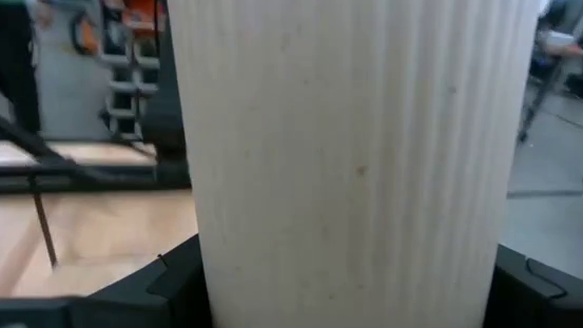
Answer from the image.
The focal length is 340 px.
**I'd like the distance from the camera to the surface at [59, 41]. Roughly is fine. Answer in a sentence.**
The depth of the surface at [59, 41] is 4021 mm.

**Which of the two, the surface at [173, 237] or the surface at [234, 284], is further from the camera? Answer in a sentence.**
Depth comparison of the surface at [173, 237] and the surface at [234, 284]: the farther is the surface at [173, 237].

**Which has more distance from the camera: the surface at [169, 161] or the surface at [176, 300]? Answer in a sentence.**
Between the surface at [169, 161] and the surface at [176, 300], the one that lies farther from the camera is the surface at [169, 161].

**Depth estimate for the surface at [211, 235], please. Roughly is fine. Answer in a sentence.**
The z-distance from the camera to the surface at [211, 235] is 64 mm.

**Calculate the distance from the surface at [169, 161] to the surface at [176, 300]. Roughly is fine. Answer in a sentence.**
A string stretched from the surface at [169, 161] to the surface at [176, 300] would measure 588 mm.

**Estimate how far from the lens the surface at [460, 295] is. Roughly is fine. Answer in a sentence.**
The photo places the surface at [460, 295] at a depth of 59 mm.

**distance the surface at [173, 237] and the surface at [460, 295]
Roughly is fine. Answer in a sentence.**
The straight-line distance between the surface at [173, 237] and the surface at [460, 295] is 509 mm.

